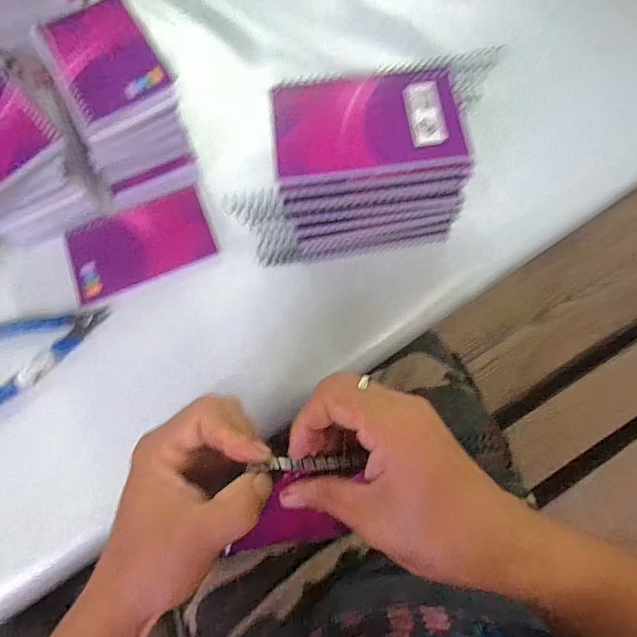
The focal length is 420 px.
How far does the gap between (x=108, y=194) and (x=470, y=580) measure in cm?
38.7

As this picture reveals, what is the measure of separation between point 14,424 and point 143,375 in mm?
106

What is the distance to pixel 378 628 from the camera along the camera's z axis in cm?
29.1

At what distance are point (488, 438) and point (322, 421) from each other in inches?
12.91

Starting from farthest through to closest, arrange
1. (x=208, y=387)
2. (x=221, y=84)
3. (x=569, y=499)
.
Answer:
(x=569, y=499), (x=221, y=84), (x=208, y=387)

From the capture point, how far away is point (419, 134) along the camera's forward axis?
27.8 centimetres

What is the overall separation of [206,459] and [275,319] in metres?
0.15

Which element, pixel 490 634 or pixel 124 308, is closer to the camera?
pixel 490 634

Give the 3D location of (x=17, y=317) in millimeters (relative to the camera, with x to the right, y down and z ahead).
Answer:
(-268, -2, 376)

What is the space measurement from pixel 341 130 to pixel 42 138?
0.24 m

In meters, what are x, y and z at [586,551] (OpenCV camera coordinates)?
(0.133, 0.115, 0.215)

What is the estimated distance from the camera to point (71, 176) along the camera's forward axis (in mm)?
349

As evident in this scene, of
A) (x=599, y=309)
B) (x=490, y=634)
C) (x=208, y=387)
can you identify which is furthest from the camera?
(x=599, y=309)

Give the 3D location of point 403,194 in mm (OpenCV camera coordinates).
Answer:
(60, -88, 294)

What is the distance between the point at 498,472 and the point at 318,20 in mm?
546

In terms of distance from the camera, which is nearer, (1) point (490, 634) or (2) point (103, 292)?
(1) point (490, 634)

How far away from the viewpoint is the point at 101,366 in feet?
1.17

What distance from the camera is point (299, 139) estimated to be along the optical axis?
28.4 cm

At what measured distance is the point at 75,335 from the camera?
1.188 ft

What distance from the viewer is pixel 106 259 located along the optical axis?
1.244 feet

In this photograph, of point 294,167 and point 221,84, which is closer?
point 294,167

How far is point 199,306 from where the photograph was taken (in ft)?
1.19

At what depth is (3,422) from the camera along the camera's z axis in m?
0.34
